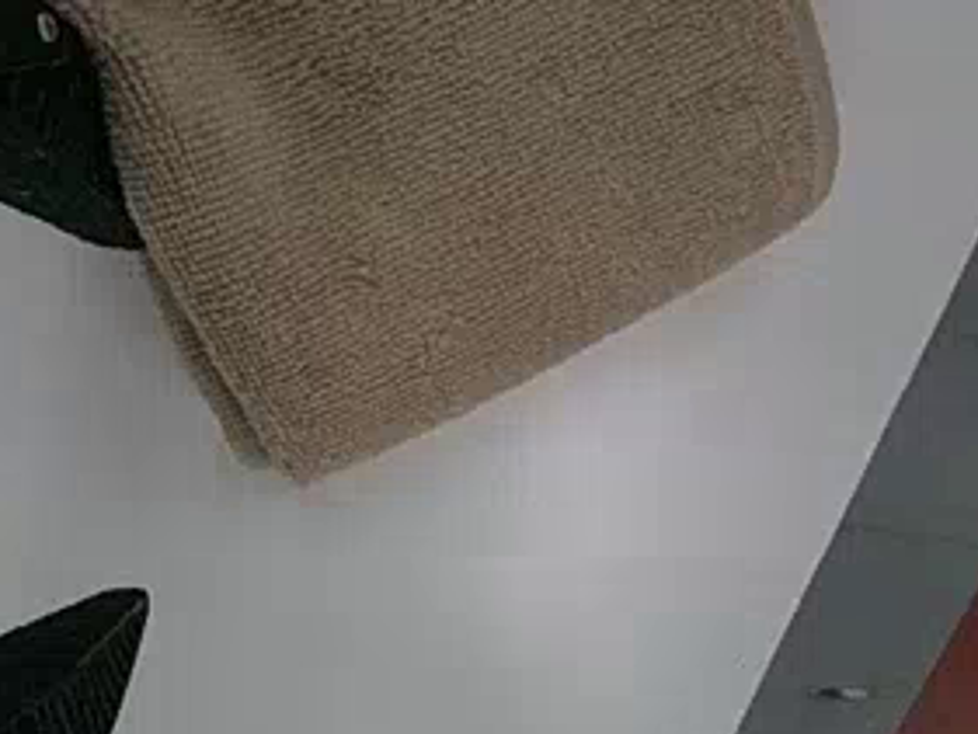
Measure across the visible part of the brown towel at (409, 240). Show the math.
Physical size ≈ 16.4 cm
Endpoints: (144, 240), (770, 240)
Size in pixels = 770 - 144 = 626 px
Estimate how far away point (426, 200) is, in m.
0.182
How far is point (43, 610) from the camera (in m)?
0.232
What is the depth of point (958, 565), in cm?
168.0
